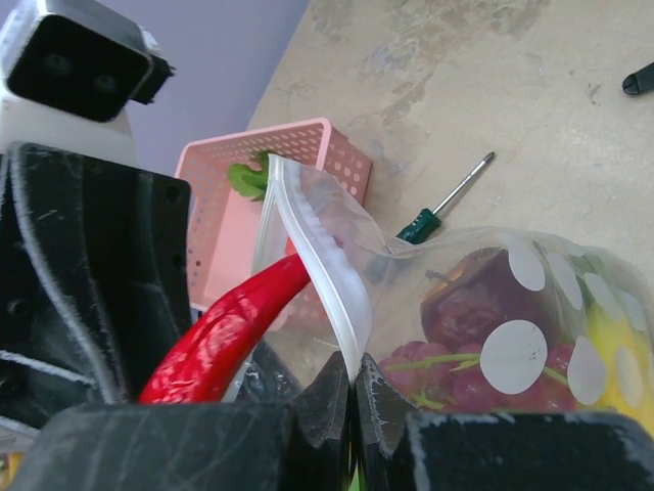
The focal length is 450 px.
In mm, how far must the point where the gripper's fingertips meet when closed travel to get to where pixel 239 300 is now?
44

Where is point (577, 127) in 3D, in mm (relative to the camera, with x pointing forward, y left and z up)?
(337, -199, 94)

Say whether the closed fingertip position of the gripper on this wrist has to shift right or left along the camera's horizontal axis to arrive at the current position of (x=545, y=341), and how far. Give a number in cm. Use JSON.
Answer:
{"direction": "right", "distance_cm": 9.2}

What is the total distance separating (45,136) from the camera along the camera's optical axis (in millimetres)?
191

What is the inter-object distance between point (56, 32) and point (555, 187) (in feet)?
1.075

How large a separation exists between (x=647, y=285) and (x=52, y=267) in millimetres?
330

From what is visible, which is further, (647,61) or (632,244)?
(647,61)

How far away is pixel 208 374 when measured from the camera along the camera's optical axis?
14.3cm

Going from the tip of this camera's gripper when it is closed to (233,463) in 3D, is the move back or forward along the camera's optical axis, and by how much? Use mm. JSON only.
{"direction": "back", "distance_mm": 114}

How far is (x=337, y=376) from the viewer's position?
4.30 inches

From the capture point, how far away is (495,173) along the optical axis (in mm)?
378

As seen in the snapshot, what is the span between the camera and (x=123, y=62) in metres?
0.191

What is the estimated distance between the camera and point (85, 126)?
20.4cm

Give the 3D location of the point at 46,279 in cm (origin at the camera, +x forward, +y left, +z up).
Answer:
(16.1, 9.8, -1.2)

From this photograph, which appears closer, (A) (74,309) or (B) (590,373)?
(A) (74,309)

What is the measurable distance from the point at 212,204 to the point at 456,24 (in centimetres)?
40.1

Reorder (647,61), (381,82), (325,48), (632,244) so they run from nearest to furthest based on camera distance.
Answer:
1. (632,244)
2. (647,61)
3. (381,82)
4. (325,48)

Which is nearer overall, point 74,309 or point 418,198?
point 74,309

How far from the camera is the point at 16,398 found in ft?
0.563

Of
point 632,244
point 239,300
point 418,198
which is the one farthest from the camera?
point 418,198

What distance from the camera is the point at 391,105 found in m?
0.491

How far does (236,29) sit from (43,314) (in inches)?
23.02

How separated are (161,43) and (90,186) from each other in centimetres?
50.4

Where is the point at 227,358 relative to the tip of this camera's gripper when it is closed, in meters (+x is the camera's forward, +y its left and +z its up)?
(0.001, 0.041, 0.001)

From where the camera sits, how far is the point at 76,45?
179 millimetres

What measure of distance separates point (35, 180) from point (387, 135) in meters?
0.372

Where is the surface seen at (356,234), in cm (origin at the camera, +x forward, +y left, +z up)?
(16.7, -1.1, 0.4)
